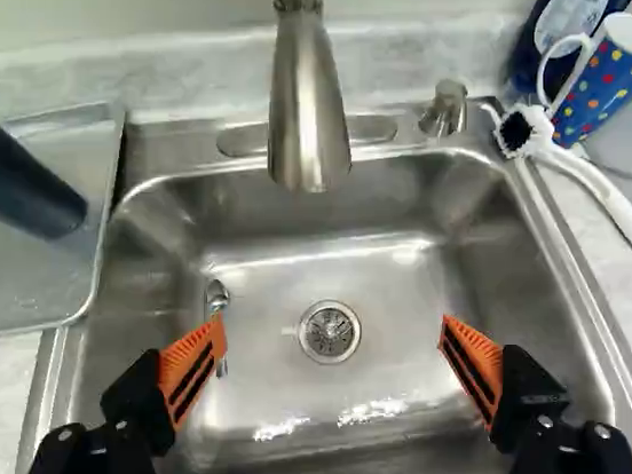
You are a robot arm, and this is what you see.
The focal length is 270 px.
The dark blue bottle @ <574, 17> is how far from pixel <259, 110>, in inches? ~17 inches
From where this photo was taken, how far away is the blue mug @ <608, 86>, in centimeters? ~30 centimeters
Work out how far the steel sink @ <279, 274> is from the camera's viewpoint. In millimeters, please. ~532 millimeters
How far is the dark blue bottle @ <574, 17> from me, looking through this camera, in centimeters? ~32 centimeters
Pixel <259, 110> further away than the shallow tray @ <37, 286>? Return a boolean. true
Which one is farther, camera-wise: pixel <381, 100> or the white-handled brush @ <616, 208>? pixel <381, 100>
